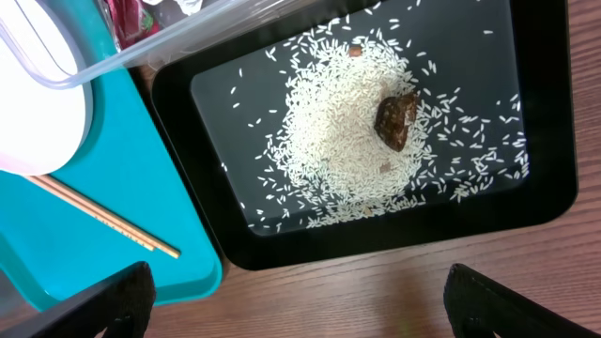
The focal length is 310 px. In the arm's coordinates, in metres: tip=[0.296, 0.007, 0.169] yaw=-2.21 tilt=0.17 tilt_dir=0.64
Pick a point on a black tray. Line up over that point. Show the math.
Black tray: at (524, 205)
Where the gripper would land: (333, 133)
Gap right in the picture ≈ 0.151 m
Gap up in the picture ≈ -0.046 m
Picture right, in the arm's axes = (cos(yaw), sin(yaw)) = (cos(-2.21), sin(-2.21)) = (-0.597, -0.803)
Picture up, in the arm's axes = (-sin(yaw), cos(yaw)) = (0.803, -0.597)
Move = gap right × picture right + gap up × picture up = 0.151 × (-0.597, -0.803) + (-0.046) × (0.803, -0.597) = (-0.127, -0.094) m
New position = tip + move = (0.296, 0.007) + (-0.127, -0.094) = (0.169, -0.087) m
Length of the move = √((-0.127)² + (-0.094)²) = 0.158 m
Lined up before moving (within 0.02 m)? 0.158 ≥ 0.02, so no
